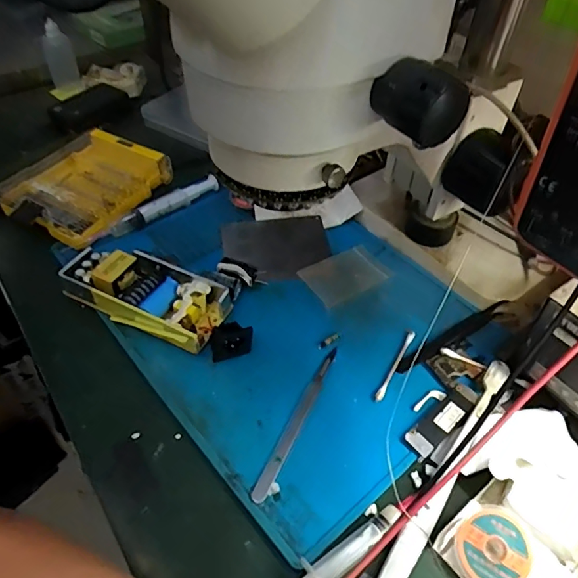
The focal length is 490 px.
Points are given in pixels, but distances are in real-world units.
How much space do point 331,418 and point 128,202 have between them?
0.916 ft

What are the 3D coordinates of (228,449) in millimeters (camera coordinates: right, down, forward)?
(-40, 108, 328)

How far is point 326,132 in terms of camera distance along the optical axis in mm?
236

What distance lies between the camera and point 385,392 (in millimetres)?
355

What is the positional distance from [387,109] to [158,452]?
0.254 metres

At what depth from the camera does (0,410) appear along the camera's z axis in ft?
3.544

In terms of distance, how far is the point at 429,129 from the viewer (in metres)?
0.217

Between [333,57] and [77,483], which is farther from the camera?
[77,483]

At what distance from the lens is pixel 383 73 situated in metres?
0.222

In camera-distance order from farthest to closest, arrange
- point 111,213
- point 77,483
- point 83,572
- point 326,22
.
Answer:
point 77,483 → point 111,213 → point 83,572 → point 326,22

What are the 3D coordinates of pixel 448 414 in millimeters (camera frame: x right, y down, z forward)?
(112, 88, 341)

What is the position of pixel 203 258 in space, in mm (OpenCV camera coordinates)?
(-76, -27, 429)

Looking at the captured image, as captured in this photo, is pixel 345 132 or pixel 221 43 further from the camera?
pixel 345 132

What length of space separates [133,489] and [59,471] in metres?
0.817

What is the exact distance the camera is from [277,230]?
0.474m

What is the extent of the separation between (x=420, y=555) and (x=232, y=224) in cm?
31.7

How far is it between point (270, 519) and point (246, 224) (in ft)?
0.895

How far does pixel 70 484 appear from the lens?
99.2cm

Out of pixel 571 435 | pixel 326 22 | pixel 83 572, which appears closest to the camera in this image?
pixel 326 22

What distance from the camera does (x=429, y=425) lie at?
0.337 m

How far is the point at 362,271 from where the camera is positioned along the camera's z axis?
43.5 centimetres

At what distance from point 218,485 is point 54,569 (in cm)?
10.6

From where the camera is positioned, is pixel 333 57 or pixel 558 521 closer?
pixel 333 57
